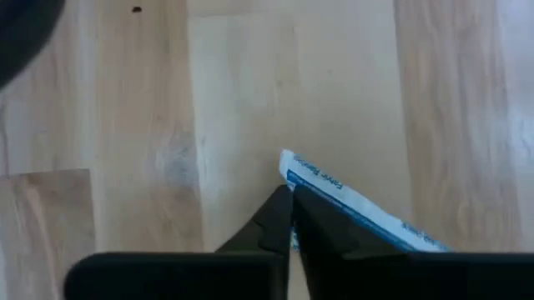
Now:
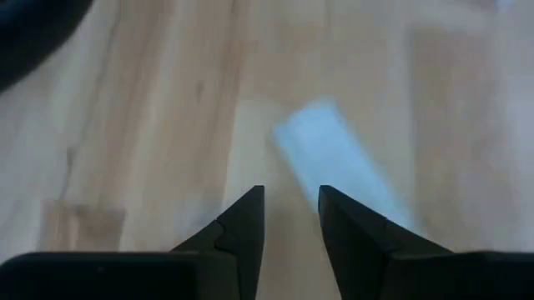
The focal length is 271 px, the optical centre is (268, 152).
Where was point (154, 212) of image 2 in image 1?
[122, 163]
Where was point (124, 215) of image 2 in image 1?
[88, 172]
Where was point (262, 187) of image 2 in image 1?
on the gripper
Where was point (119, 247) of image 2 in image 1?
[95, 207]
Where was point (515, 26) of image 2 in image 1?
out of view
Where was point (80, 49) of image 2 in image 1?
out of view
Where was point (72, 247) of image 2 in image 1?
[40, 217]
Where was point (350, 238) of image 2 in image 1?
on the gripper
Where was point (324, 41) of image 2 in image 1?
out of view
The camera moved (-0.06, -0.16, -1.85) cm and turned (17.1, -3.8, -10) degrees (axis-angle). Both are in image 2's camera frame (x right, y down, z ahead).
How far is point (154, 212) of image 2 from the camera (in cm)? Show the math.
In image 1: (122, 163)
Lens distortion: small
Corrected for the turn = (122, 163) rotated by (-17.1, 3.8, 10) degrees = (132, 220)
Shift in x = 132 − 154 = -22 px
Pixels from centre = 132 − 268 = -136 px
Depth = (focal length × move right − pixels from centre × move ahead) / shift = (271 × (-0.06) − (-136) × (-1.85)) / (-22) = (-16.26 − 251.6) / (-22) = -267.86 / (-22) = 12.2 cm
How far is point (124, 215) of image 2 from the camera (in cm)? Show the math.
In image 1: (88, 172)
Lens distortion: small
Corrected for the turn = (88, 172) rotated by (-17.1, 3.8, 10) degrees = (97, 223)
Shift in x = 97 − 124 = -27 px
Pixels from centre = 97 − 268 = -171 px
Depth = (focal length × move right − pixels from centre × move ahead) / shift = (271 × (-0.06) − (-171) × (-1.85)) / (-27) = (-16.26 − 316.35) / (-27) = -332.61 / (-27) = 12.3 cm
